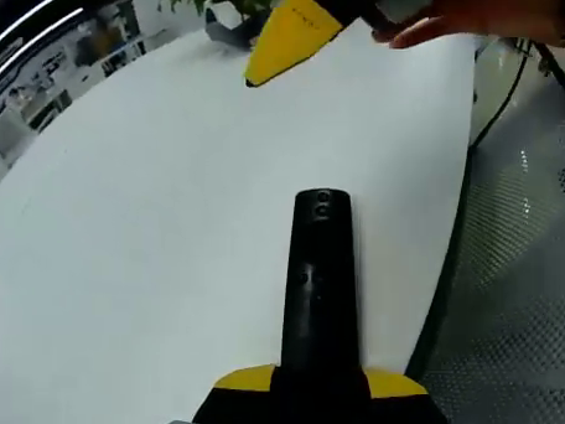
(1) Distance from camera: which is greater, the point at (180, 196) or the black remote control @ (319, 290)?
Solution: point at (180, 196)
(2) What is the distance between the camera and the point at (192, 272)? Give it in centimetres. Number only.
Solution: 16.4
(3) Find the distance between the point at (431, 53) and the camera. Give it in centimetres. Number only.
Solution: 43.0
